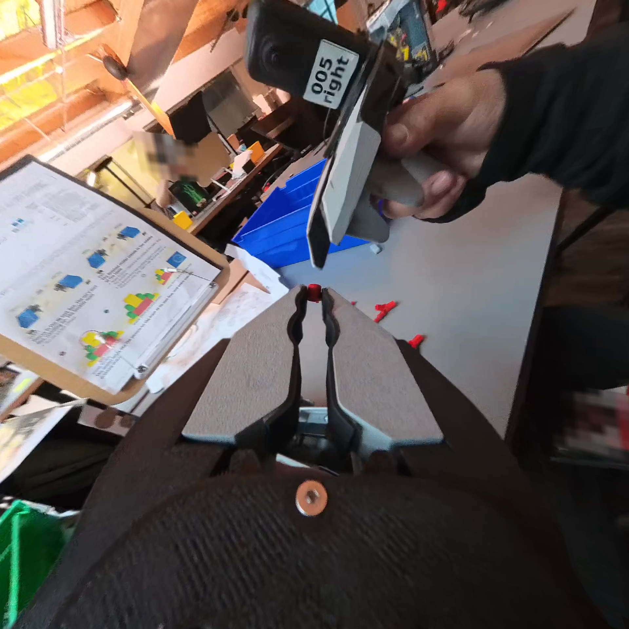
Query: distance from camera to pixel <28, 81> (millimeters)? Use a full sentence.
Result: The camera sees pixel <28, 81> at a depth of 4035 mm.
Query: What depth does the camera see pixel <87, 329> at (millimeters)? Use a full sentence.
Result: The camera sees pixel <87, 329> at a depth of 436 mm.
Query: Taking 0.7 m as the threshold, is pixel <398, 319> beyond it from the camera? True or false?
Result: False
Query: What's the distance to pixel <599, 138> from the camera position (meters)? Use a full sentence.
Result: From where the picture was taken, pixel <599, 138> is about 0.174 m away.
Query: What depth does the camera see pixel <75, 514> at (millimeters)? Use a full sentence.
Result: From the lens, pixel <75, 514> is about 320 mm away.
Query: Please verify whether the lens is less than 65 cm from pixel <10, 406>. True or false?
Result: False
